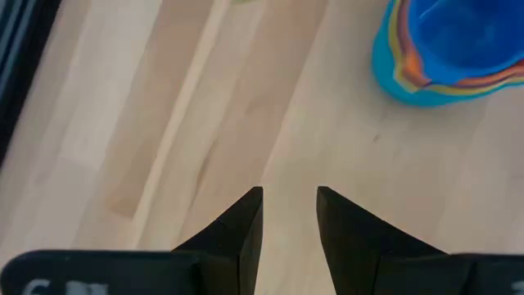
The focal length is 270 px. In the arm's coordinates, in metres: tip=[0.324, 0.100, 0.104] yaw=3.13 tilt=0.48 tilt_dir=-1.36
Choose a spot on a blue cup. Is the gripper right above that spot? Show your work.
Blue cup: pixel (467, 32)
Spot straight below the gripper: (292, 189)
Offset right in the picture ≈ 0.109 m
Offset up in the picture ≈ 0.095 m
Picture right, in the arm's axes = (cos(yaw), sin(yaw)) = (cos(3.13), sin(3.13)) = (-1.000, 0.012)
Picture up, in the arm's axes = (-sin(yaw), cos(yaw)) = (-0.012, -1.000)
Move = offset right × picture right + offset up × picture up = 0.109 × (-1.000, 0.012) + 0.095 × (-0.012, -1.000) = (-0.110, -0.094) m
Target = tip + move = (0.324, 0.100) + (-0.110, -0.094) = (0.214, 0.006) m
Length of the move = √((-0.110)² + (-0.094)²) = 0.145 m
Lined up (within 0.02 m)? 0.145 ≥ 0.02, so no
